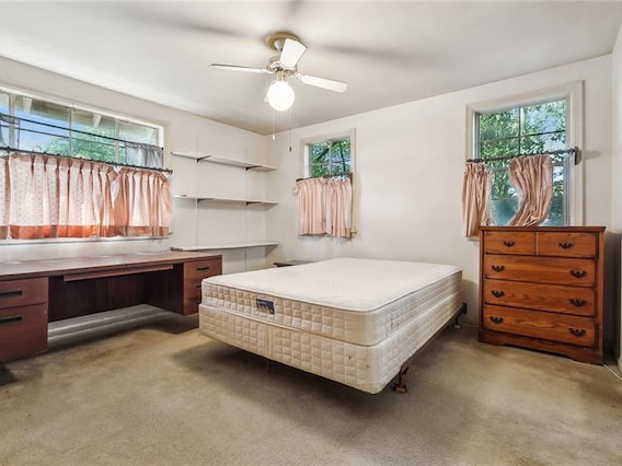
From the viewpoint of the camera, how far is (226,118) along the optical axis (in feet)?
14.5

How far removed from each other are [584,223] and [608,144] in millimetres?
721

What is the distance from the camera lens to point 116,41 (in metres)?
2.57

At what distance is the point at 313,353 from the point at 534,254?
2094mm

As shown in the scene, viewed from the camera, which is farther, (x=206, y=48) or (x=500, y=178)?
(x=500, y=178)

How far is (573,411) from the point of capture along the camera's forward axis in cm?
173

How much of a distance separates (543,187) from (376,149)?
6.35ft

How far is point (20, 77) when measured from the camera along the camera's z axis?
2907 mm

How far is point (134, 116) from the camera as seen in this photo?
3.65 metres

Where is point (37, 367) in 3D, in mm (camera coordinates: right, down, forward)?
(-2067, 1018, 2442)

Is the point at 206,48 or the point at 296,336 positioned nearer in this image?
the point at 296,336

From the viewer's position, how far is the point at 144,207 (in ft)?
11.9

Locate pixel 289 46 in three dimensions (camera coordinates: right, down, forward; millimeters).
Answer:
(-146, -1310, 2197)

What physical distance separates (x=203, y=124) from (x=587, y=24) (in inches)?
162

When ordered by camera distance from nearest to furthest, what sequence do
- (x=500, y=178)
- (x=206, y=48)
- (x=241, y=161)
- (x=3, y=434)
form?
1. (x=3, y=434)
2. (x=206, y=48)
3. (x=500, y=178)
4. (x=241, y=161)

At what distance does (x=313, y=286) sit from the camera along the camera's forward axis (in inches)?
88.4

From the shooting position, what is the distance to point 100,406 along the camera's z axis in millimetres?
1873

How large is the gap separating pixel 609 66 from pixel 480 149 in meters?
1.20

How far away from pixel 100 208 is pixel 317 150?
2961mm

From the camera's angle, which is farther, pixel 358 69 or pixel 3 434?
pixel 358 69

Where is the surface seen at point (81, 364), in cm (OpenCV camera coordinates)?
(-176, 102, 246)

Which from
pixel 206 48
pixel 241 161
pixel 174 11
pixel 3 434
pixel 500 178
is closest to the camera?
pixel 3 434

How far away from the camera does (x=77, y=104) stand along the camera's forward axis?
128 inches
